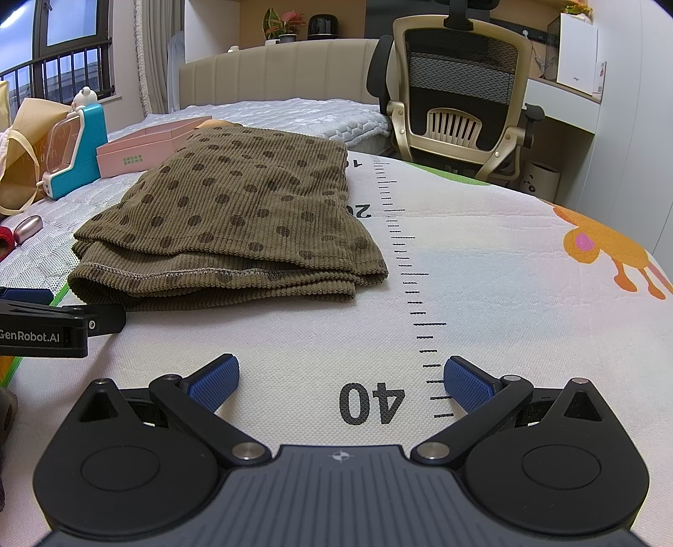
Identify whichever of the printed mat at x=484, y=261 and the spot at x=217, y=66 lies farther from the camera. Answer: The spot at x=217, y=66.
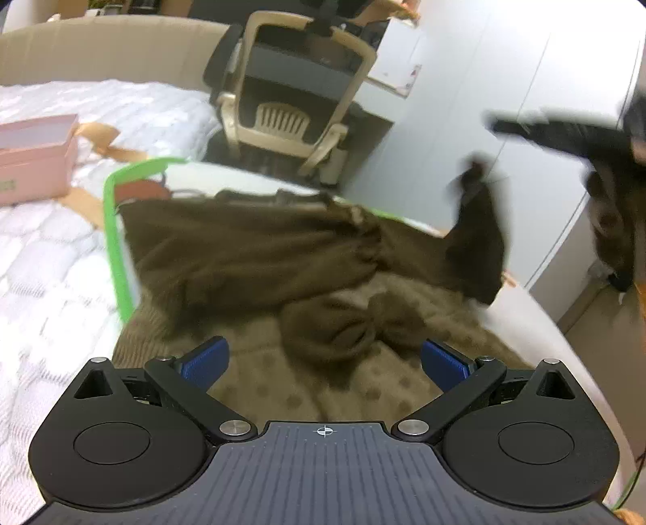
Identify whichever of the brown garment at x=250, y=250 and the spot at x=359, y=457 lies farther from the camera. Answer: The brown garment at x=250, y=250.
